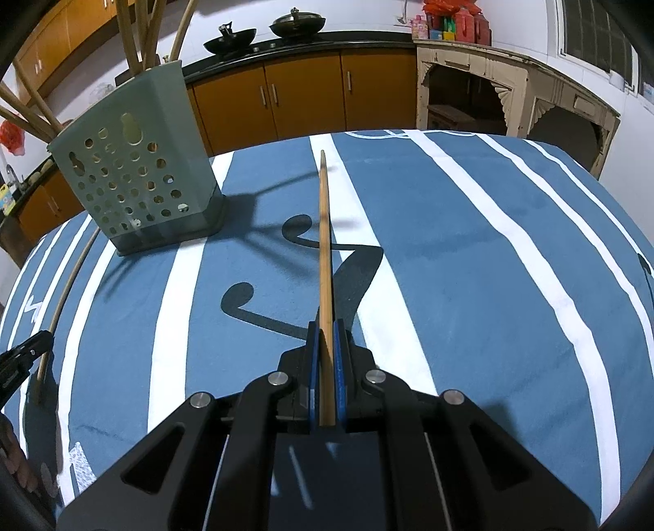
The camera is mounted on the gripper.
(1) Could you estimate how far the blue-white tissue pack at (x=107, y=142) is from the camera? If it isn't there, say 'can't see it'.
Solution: can't see it
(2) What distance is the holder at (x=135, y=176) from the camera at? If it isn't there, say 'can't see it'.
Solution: 144 millimeters
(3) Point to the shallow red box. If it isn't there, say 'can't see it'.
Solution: can't see it
